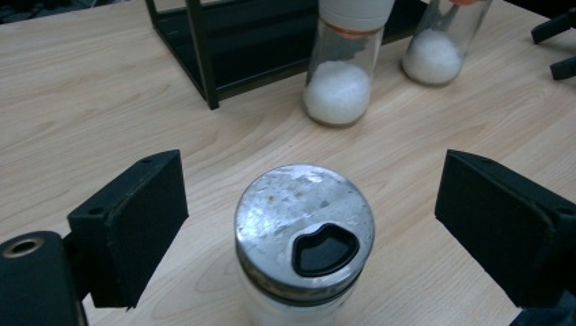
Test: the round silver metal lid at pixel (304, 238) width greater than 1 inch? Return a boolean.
True
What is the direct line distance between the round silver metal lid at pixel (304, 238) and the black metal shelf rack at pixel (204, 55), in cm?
Best guess: 20.4 centimeters.
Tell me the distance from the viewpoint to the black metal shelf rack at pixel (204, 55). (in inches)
Roughly 9.8 inches from the viewpoint.
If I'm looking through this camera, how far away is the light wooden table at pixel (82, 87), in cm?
About 31.3 centimeters from the camera.
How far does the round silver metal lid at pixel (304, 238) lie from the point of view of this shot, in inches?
It's roughly 4.0 inches from the lens.
